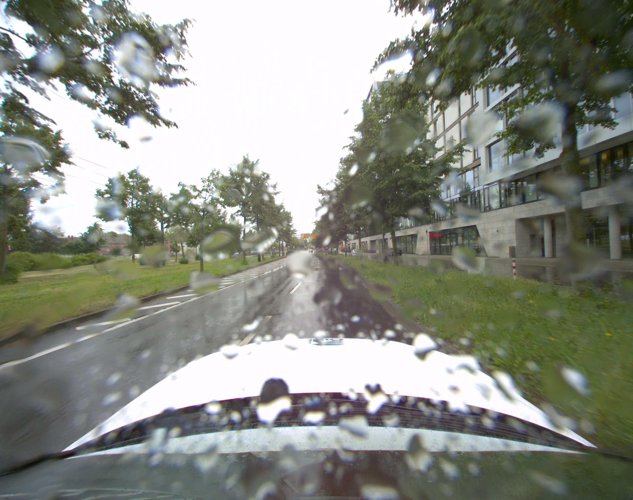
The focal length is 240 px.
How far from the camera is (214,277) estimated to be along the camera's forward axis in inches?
506

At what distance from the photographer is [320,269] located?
79.1 meters

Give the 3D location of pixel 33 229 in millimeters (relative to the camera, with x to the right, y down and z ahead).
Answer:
(-30655, -1996, 25241)

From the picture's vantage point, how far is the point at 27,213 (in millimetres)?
23325

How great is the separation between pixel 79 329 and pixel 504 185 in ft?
97.5

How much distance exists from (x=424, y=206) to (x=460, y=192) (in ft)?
61.0

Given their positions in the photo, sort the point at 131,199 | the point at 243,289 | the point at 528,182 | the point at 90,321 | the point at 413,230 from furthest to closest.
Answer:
the point at 413,230 → the point at 131,199 → the point at 528,182 → the point at 243,289 → the point at 90,321

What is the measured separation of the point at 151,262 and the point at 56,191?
2966 cm

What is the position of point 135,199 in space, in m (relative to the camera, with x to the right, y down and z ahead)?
(-17.53, -4.64, 22.43)

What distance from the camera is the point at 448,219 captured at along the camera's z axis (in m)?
30.9

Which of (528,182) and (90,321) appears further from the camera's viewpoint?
(528,182)

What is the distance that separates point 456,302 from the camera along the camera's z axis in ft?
15.5

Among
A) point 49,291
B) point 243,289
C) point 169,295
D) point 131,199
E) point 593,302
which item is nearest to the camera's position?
point 593,302

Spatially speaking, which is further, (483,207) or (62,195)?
(483,207)

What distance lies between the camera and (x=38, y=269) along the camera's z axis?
3423cm

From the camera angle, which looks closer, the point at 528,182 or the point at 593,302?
the point at 593,302

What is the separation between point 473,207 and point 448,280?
24.5 meters

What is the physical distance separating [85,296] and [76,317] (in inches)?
173

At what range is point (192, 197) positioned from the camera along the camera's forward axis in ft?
44.9

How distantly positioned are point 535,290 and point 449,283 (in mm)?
2003

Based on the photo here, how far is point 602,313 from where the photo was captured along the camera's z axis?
4240 millimetres

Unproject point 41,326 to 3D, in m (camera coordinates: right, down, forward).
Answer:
(-5.67, 1.55, 4.80)

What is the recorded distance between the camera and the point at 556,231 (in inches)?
775
